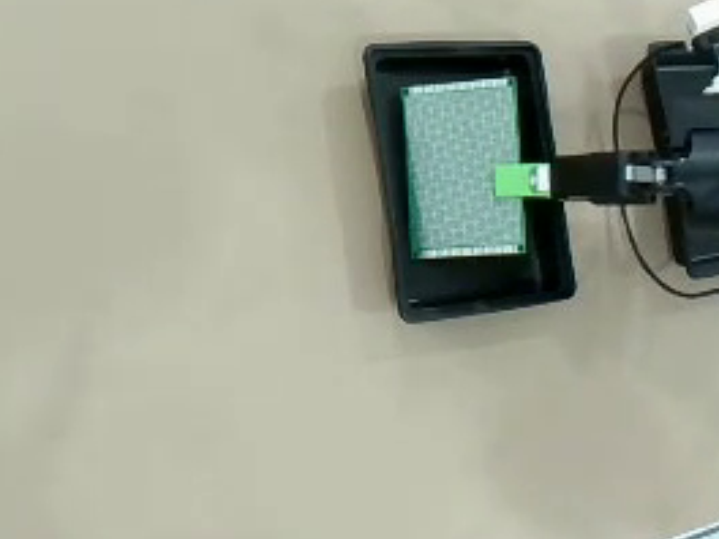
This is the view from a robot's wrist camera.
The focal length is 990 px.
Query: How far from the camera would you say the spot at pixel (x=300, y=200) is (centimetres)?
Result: 64.9 centimetres.
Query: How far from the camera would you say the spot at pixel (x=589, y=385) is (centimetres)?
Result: 72.2 centimetres.
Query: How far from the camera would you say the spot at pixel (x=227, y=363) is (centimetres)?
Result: 62.2 centimetres.
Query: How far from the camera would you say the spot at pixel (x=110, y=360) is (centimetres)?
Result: 59.4 centimetres.
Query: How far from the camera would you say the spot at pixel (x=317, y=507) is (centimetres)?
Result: 63.5 centimetres.
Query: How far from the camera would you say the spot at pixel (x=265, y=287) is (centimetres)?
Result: 63.6 centimetres.
